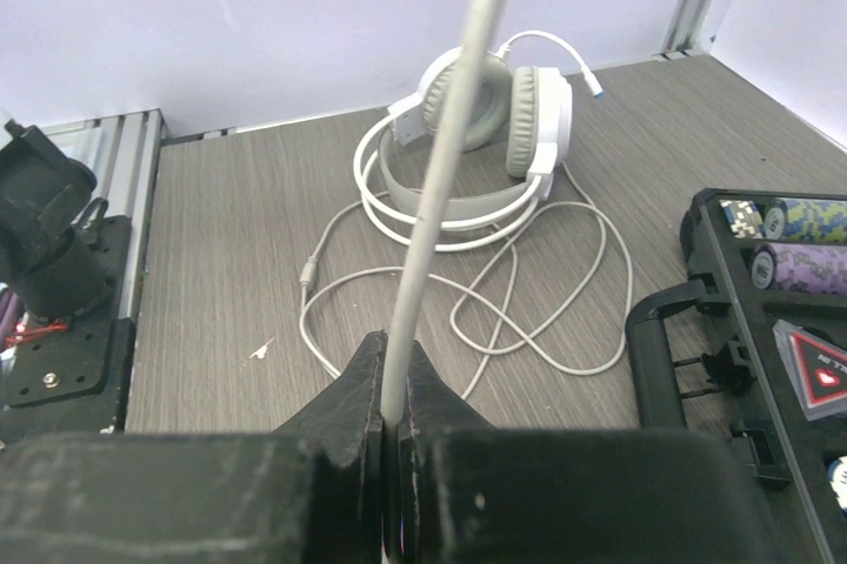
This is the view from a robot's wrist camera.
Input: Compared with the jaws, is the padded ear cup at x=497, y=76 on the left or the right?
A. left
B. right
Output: B
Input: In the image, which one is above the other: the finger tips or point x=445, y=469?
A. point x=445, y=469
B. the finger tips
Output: B
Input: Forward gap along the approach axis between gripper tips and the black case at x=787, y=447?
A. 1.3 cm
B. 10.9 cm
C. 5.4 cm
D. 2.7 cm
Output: D
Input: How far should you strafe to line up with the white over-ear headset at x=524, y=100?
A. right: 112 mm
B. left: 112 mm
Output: A
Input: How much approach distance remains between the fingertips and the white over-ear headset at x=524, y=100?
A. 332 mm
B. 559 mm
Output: A
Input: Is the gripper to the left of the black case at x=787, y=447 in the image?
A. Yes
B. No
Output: A
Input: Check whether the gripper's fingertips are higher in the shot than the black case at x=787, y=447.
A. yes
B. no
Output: A
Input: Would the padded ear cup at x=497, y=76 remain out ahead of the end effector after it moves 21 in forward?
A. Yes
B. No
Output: B
